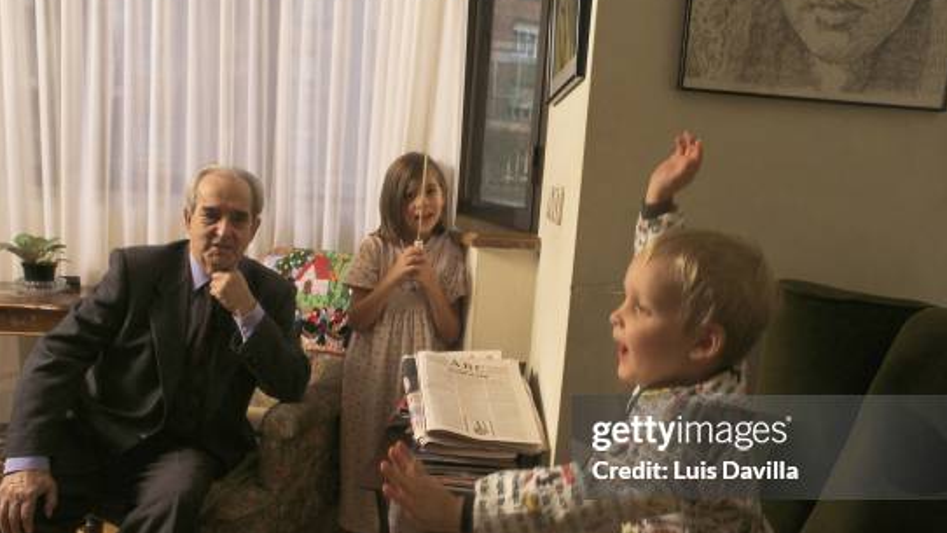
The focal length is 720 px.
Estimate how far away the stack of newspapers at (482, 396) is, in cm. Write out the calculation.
Opposite edges: (406, 401), (535, 401)
True span: about 26.6 cm
Span in pixels = 535 - 406 = 129 px
Distance = focal length * true span / span in pixels = 720 * 26.6 / 129 = 148.5 cm
